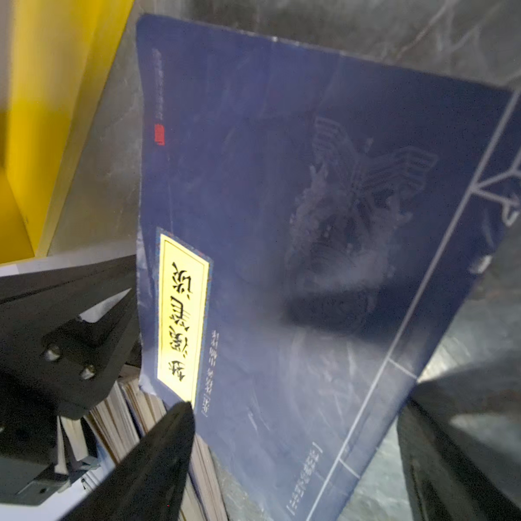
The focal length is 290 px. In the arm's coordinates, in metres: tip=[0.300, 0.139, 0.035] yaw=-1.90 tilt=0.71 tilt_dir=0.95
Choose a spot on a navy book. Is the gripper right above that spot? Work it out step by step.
Navy book: pixel (338, 176)
Going straight down, the gripper lands at: (316, 392)
Error right in the image: about 0.007 m
Error up in the image: about 0.071 m
Image right, in the arm's axes = (cos(yaw), sin(yaw)) = (cos(-1.90), sin(-1.90)) = (-0.323, -0.946)
Image up, in the arm's axes = (-sin(yaw), cos(yaw)) = (0.946, -0.323)
Move = error right * image right + error up * image up = 0.007 * (-0.323, -0.946) + 0.071 * (0.946, -0.323) = (0.065, -0.030) m
Target = tip + move = (0.300, 0.139) + (0.065, -0.030) = (0.365, 0.109) m
Length of the move = sqrt(0.065^2 + (-0.030)^2) = 0.072 m
Lined up (within 0.02 m)? 0.072 >= 0.02, so no
